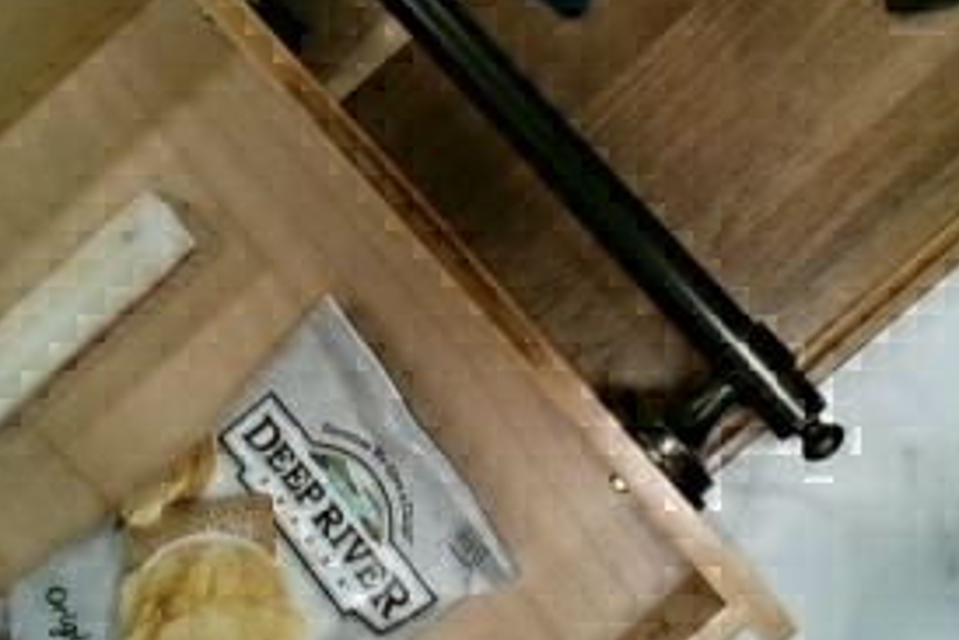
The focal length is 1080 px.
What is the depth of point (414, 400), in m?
0.43
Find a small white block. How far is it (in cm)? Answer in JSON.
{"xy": [68, 313], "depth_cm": 41.8}
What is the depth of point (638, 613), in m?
0.42
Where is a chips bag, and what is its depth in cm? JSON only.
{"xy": [278, 550], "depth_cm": 39.8}
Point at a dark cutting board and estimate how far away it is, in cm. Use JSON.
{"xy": [855, 131], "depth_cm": 43.9}
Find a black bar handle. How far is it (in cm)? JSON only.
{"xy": [558, 166], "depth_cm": 38.0}
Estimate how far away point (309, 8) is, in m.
0.47
